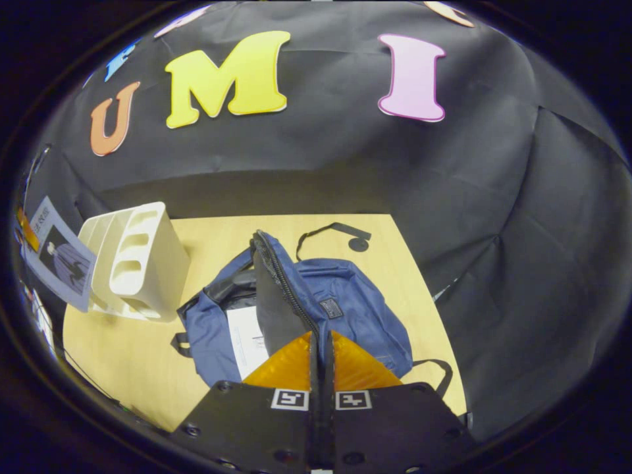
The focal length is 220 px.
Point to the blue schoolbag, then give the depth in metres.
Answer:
[351, 316], 0.348 metres

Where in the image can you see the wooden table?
(121,349)

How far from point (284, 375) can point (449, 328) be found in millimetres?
1065

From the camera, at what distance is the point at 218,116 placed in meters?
0.446

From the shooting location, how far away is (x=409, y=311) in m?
0.429

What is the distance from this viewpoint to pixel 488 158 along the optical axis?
0.444m

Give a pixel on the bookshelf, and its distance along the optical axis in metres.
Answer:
(140, 263), 0.310 metres

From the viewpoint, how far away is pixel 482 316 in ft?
2.086

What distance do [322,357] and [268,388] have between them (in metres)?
0.043

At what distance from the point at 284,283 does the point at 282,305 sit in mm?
21

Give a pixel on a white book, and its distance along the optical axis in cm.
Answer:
(245, 339), 35.2 cm

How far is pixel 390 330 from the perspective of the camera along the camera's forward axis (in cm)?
32.1

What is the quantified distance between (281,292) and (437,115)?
546 mm

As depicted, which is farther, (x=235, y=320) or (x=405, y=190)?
(x=405, y=190)

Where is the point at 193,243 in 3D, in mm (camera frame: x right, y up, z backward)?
(-370, -15, -586)

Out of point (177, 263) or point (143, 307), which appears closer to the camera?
point (143, 307)

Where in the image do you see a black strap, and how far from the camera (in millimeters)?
(355,232), 630 millimeters

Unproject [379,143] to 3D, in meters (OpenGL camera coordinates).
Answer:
(0.158, 0.272, -0.491)

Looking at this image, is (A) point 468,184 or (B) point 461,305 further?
(B) point 461,305

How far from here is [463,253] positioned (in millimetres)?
680

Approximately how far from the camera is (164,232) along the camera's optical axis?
1.318ft

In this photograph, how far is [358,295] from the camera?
0.388m
